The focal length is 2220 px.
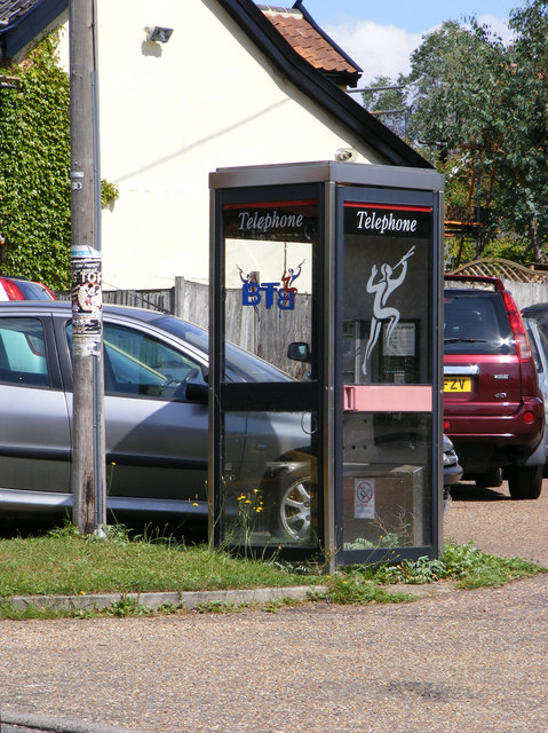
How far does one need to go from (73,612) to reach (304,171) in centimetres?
313

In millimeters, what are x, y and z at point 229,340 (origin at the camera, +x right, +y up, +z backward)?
(-288, 166, -14383)

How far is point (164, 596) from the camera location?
40.1ft

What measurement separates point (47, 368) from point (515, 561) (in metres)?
3.69

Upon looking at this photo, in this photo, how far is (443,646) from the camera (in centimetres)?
1062

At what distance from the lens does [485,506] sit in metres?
21.0

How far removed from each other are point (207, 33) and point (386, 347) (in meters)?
28.2

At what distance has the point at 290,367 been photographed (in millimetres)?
14477

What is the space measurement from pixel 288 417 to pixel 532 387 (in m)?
8.11

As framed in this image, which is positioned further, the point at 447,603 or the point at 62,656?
the point at 447,603

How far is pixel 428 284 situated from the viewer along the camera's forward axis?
14133mm

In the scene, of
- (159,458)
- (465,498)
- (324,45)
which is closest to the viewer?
(159,458)

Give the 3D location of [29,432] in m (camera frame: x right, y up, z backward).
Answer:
(-1.69, -0.45, -15.37)

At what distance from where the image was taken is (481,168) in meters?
66.3

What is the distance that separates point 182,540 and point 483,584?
8.69 feet

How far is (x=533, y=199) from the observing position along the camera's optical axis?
62.2m

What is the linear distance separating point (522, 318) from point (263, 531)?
10032 mm

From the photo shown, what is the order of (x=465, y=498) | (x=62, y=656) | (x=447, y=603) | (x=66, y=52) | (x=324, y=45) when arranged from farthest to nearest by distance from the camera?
(x=324, y=45) → (x=66, y=52) → (x=465, y=498) → (x=447, y=603) → (x=62, y=656)

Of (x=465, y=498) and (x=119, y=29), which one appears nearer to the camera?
(x=465, y=498)

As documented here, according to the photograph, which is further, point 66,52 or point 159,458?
point 66,52

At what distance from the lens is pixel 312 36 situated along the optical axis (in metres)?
51.2

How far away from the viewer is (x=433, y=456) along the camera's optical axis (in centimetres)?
1401

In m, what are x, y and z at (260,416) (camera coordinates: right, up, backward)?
(-0.09, -0.31, -13.84)
